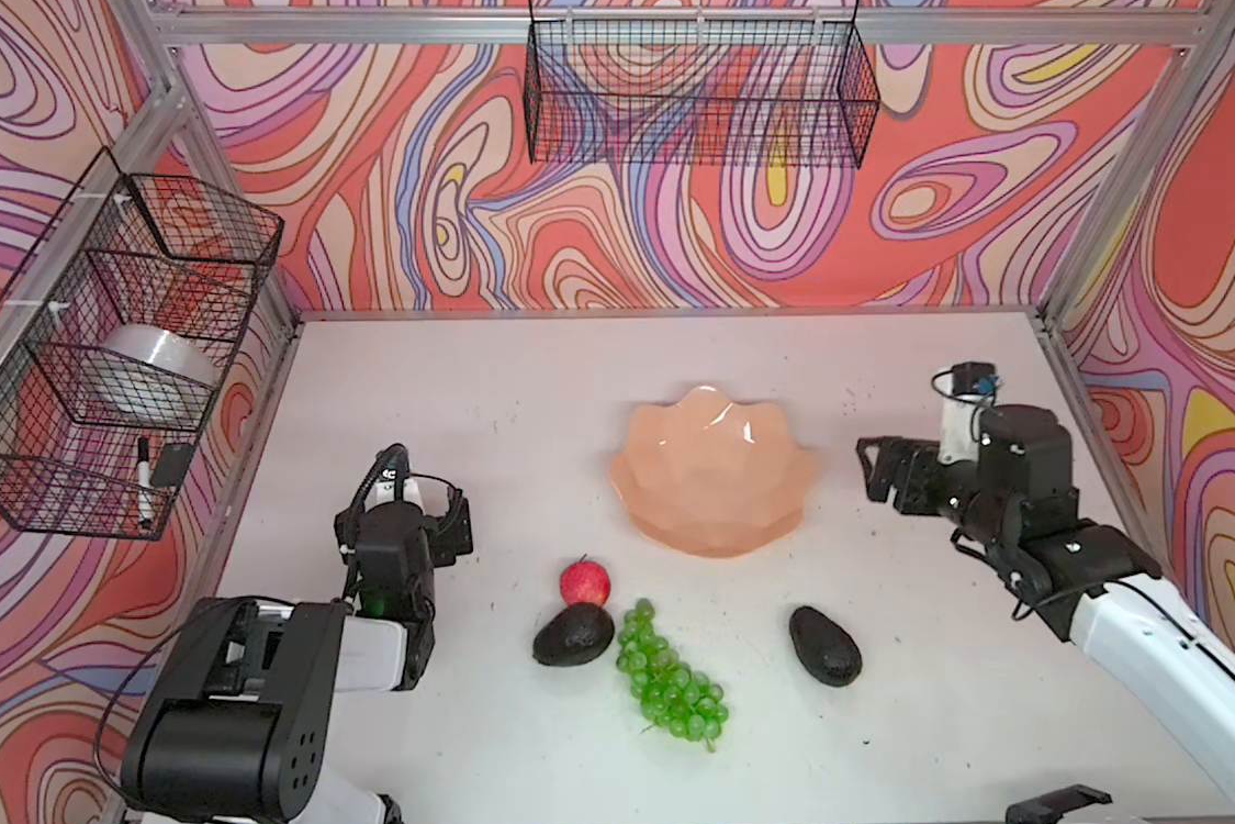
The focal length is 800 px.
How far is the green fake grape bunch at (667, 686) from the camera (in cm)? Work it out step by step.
Endpoints: (618, 637), (716, 735)
True span ≈ 14.3 cm
Span in the image = √((716 - 618)² + (735 - 637)²) = 139 px
Depth = focal length · true span / span in the image = 800 · 14.3 / 139 = 82.3 cm
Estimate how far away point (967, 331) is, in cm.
126.7
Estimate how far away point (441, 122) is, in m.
1.037
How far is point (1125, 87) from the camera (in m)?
1.007
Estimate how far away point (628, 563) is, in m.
0.953
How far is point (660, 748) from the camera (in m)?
0.827
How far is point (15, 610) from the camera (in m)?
0.727
